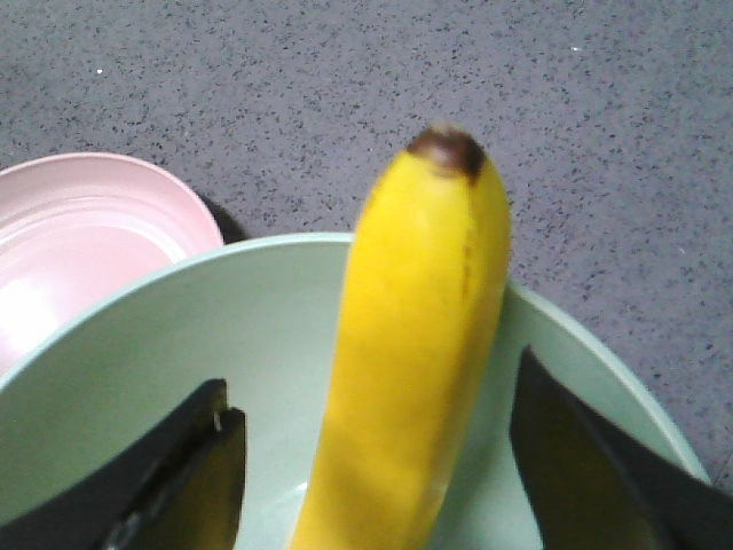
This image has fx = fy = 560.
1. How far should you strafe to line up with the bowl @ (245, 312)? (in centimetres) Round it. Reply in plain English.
With respect to the gripper tips, the lateral displacement of the bowl @ (245, 312) is 4 centimetres left.
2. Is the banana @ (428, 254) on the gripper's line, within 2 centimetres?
no
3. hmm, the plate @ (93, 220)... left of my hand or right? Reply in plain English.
Relative to the end effector, the plate @ (93, 220) falls on the left.
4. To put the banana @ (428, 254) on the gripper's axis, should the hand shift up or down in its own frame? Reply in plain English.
In the gripper frame, pointing straight at the banana @ (428, 254) requires the gripper to move up.
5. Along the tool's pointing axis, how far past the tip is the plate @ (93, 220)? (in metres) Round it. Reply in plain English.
Projected onto the approach axis, the distance from the fingertips to the plate @ (93, 220) comes to 0.19 metres.
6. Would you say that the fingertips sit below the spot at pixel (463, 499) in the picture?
No.
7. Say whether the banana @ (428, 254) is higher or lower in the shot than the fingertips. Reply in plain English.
In the shot, the banana @ (428, 254) appears higher than the fingertips.
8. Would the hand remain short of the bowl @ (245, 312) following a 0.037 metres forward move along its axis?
yes
